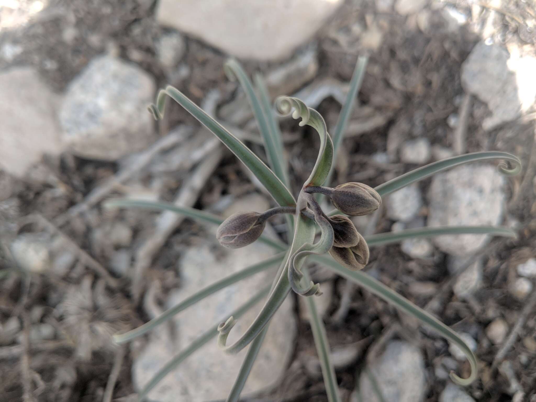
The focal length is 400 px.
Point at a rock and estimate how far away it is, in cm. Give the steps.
Location: (107, 110)
Edges: (89, 157), (126, 62)
Apparent span = sqrt((126 - 89)^2 + (157 - 62)^2) = 102 px
Actual span ≈ 5.6 cm
Depth = focal length * actual span / apparent span = 400 * 5.6 / 102 = 22.0 cm
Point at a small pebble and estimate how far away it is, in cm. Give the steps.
Location: (31, 252)
Edges: (17, 237), (47, 269)
Apparent span = sqrt((47 - 17)^2 + (269 - 237)^2) = 44 px
Actual span ≈ 2.3 cm
Depth = focal length * actual span / apparent span = 400 * 2.3 / 44 = 20.9 cm
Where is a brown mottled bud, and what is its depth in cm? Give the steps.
Location: (355, 199)
Edges: (330, 195), (381, 202)
Apparent span = sqrt((381 - 330)^2 + (202 - 195)^2) = 51 px
Actual span ≈ 1.4 cm
Depth = focal length * actual span / apparent span = 400 * 1.4 / 51 = 11.0 cm
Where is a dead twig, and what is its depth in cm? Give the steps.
Location: (171, 220)
Edges: (132, 294), (219, 147)
Apparent span = sqrt((219 - 132)^2 + (294 - 147)^2) = 171 px
Actual span ≈ 9.2 cm
Depth = focal length * actual span / apparent span = 400 * 9.2 / 171 = 21.5 cm
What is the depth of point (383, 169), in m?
0.208
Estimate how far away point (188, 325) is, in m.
0.196
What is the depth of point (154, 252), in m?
0.213
